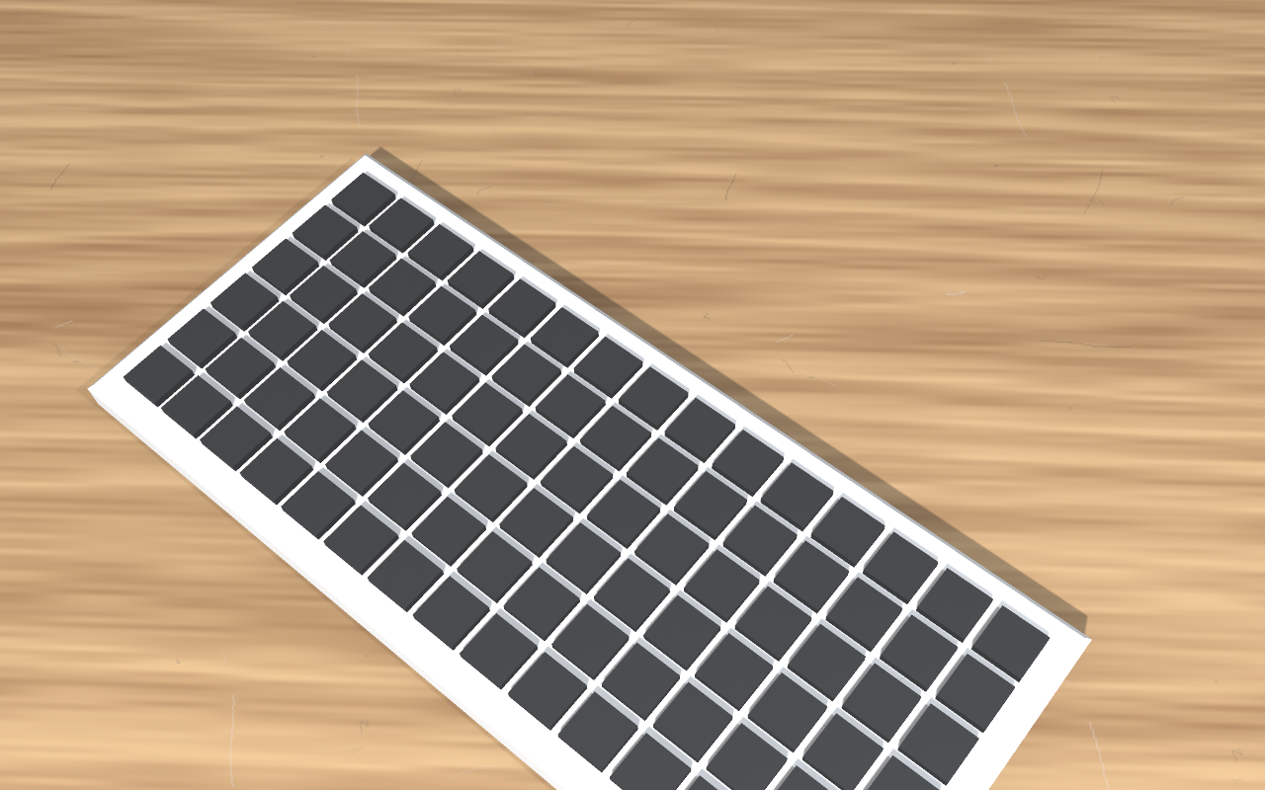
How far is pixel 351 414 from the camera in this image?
0.445 meters

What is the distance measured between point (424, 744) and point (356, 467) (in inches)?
3.49

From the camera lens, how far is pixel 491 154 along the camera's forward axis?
1.704 ft

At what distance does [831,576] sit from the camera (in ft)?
1.339

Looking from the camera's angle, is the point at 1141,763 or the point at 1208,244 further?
the point at 1208,244

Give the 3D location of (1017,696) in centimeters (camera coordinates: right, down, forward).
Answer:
(10.9, 8.6, 39.1)

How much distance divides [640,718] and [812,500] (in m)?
0.086

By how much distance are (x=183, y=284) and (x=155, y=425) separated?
6.8 centimetres

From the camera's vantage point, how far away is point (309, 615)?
0.424 meters

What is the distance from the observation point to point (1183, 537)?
1.410ft

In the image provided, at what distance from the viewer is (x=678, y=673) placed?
15.62 inches

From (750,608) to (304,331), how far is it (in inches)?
6.93

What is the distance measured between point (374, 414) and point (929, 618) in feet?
0.609

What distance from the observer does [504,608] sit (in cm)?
40.8

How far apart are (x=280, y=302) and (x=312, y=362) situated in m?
0.031

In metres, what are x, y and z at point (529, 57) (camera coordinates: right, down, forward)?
(-0.041, -0.134, 0.545)

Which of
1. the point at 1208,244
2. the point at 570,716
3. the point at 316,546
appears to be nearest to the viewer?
the point at 570,716

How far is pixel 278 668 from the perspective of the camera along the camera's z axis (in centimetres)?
41.6

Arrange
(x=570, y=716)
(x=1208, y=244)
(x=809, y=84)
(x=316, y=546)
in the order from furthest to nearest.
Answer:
(x=809, y=84), (x=1208, y=244), (x=316, y=546), (x=570, y=716)

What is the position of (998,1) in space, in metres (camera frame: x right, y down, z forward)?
(0.148, -0.159, 0.554)

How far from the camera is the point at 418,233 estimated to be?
48.0 centimetres

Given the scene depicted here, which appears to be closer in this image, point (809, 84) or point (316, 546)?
point (316, 546)

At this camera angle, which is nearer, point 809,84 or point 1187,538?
point 1187,538
